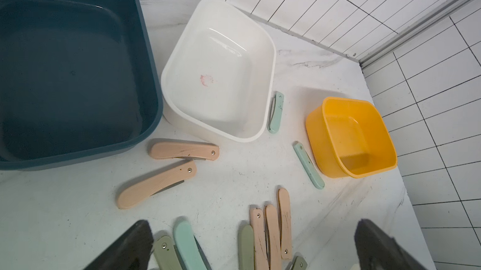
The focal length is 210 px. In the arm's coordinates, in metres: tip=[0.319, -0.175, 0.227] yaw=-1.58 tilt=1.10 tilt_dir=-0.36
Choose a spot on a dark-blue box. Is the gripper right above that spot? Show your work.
Dark-blue box: at (46, 67)
Going straight down, the gripper lands at: (150, 236)
Error right in the image ≈ -0.156 m
Error up in the image ≈ 0.166 m
Image right, in the arm's axes = (cos(yaw), sin(yaw)) = (cos(-1.58), sin(-1.58)) = (-0.009, -1.000)
Image up, in the arm's axes = (-sin(yaw), cos(yaw)) = (1.000, -0.009)
Move = error right · image right + error up · image up = -0.156 · (-0.009, -1.000) + 0.166 · (1.000, -0.009) = (0.167, 0.155) m
Goal = tip + move = (0.319, -0.175) + (0.167, 0.155) = (0.486, -0.020) m
Length of the move = √(0.167² + 0.155²) = 0.228 m
Lined up (within 0.02 m)? 0.228 ≥ 0.02, so no
